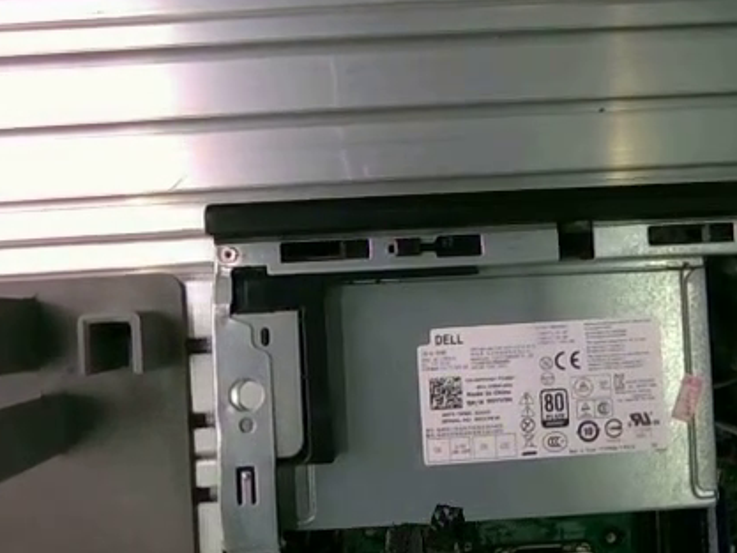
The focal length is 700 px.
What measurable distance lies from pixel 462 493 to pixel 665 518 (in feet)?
0.619

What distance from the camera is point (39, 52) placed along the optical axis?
1.250ft

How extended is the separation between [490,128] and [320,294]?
0.683 ft

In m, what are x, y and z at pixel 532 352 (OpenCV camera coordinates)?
(0.051, 0.024, 0.218)

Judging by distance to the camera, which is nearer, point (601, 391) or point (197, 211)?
point (601, 391)

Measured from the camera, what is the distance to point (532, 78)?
1.254 ft

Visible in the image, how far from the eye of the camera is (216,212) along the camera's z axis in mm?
205

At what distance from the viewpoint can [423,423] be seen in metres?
0.217

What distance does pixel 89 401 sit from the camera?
0.369 m

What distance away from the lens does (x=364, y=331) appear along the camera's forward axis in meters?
0.217

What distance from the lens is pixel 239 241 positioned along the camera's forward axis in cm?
21.0

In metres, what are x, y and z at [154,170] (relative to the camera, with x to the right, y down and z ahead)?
(-0.115, -0.057, 0.379)

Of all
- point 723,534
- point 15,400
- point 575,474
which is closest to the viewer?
point 575,474

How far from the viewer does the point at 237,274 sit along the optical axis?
20.9cm

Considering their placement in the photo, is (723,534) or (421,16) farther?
(421,16)

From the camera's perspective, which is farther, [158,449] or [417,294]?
[158,449]

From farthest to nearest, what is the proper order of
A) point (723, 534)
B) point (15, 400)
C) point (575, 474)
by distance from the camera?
point (15, 400)
point (723, 534)
point (575, 474)

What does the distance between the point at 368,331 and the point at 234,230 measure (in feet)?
0.168

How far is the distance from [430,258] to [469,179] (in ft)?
0.593

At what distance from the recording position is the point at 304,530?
0.218 m

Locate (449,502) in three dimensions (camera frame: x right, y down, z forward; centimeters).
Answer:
(2.5, 7.0, 21.7)

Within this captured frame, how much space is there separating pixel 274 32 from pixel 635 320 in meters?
0.258

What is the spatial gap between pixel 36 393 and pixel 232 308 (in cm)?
21.7
